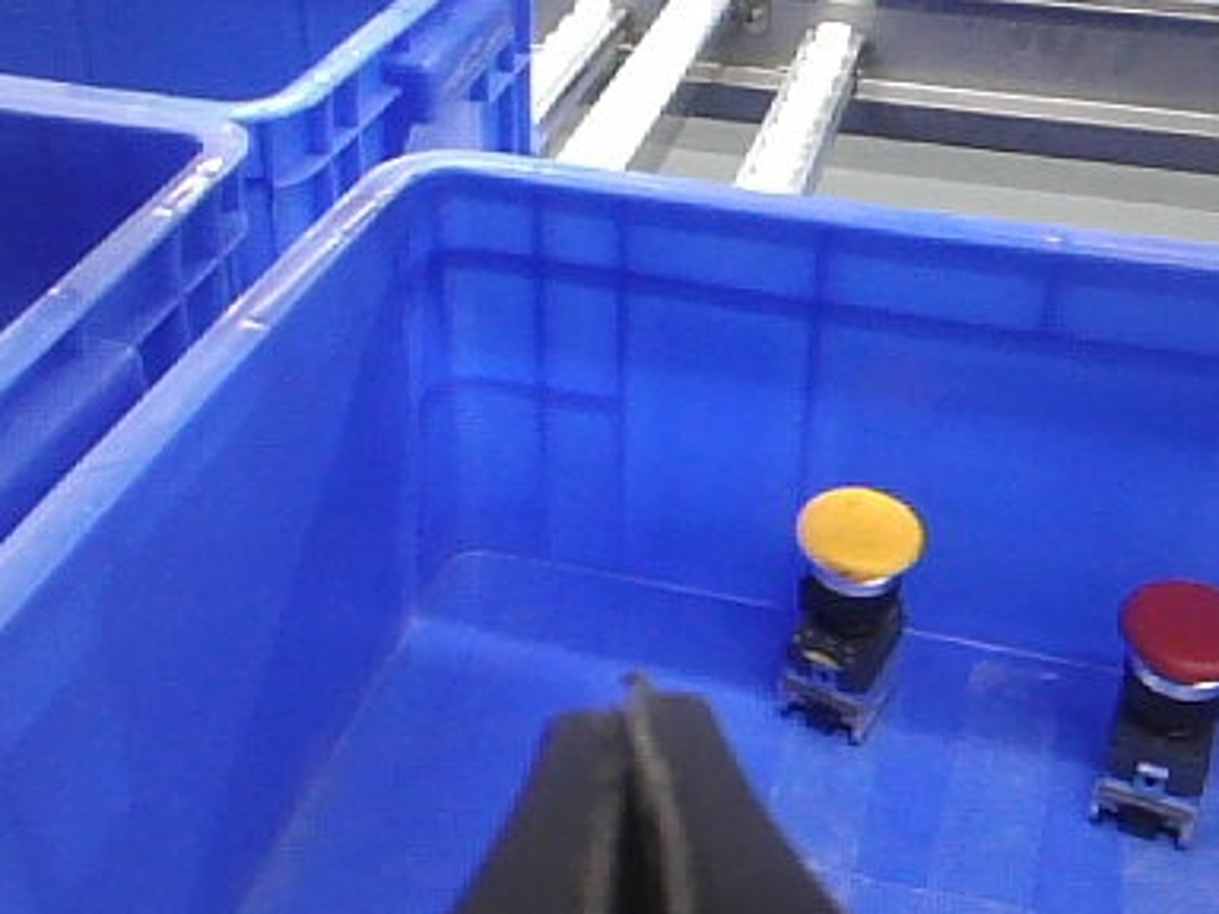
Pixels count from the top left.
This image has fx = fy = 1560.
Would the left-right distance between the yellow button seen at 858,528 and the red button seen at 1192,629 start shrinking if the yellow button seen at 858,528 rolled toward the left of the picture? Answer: no
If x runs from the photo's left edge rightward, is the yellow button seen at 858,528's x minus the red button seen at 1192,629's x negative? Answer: yes
